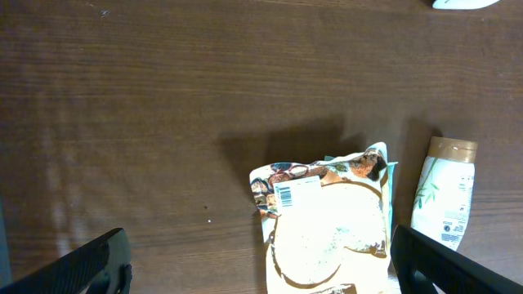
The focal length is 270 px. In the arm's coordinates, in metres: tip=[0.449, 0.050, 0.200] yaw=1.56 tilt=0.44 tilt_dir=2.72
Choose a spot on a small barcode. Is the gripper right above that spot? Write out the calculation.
Small barcode: pixel (286, 196)
Where the gripper would land: (226, 168)
Offset right in the picture ≈ 0.060 m
Offset up in the picture ≈ -0.026 m
Picture right, in the arm's axes = (cos(yaw), sin(yaw)) = (cos(1.56), sin(1.56)) = (0.011, 1.000)
Picture up, in the arm's axes = (-sin(yaw), cos(yaw)) = (-1.000, 0.011)
Move = offset right × picture right + offset up × picture up = 0.060 × (0.011, 1.000) + (-0.026) × (-1.000, 0.011) = (0.027, 0.060) m
New position = tip + move = (0.449, 0.050) + (0.027, 0.060) = (0.476, 0.110) m
Distance to move = √(0.027² + 0.060²) = 0.066 m
Lined up (within 0.02 m)? 0.066 ≥ 0.02, so no
